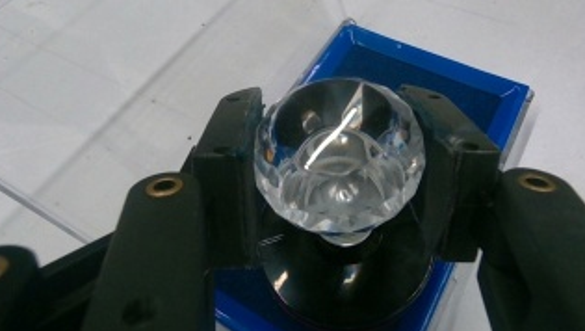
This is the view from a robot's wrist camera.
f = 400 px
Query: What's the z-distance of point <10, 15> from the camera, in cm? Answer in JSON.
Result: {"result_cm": 23.9}
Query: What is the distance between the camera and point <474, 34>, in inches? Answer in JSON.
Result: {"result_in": 7.6}
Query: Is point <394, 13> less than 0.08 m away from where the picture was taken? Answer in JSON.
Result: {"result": false}
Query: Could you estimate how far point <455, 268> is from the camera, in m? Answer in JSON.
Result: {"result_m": 0.129}
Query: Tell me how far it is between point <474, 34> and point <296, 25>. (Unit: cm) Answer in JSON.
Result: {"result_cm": 9.0}
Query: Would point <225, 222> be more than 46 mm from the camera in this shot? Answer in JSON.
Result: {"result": true}
